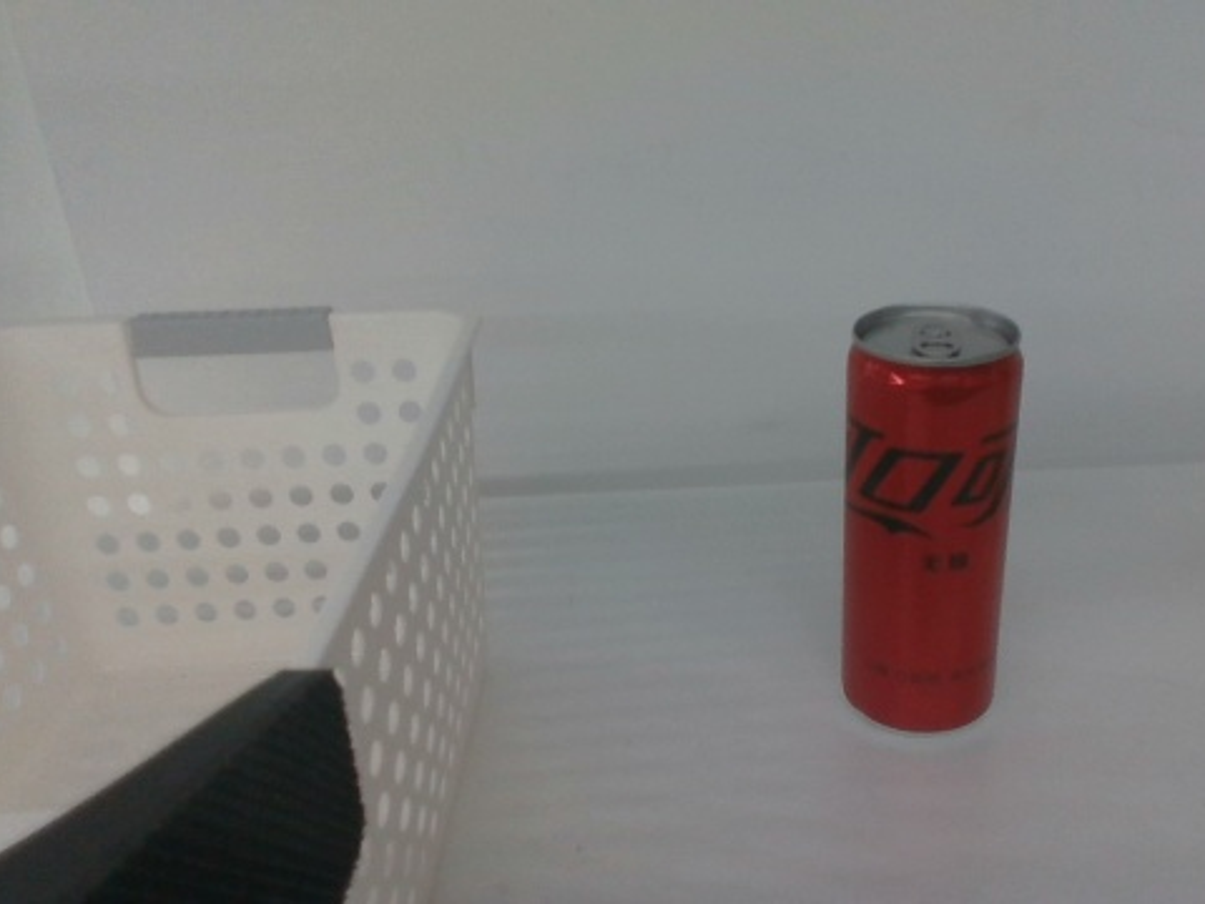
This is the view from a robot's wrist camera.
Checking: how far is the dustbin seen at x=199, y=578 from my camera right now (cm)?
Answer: Roughly 42.7 centimetres
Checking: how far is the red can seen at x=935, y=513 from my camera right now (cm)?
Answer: Roughly 35.4 centimetres
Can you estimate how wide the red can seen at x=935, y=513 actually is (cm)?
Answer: Roughly 5.3 centimetres
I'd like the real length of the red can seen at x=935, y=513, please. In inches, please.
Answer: Roughly 5.8 inches
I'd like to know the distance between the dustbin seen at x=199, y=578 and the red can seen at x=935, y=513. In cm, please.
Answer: Roughly 27.5 centimetres
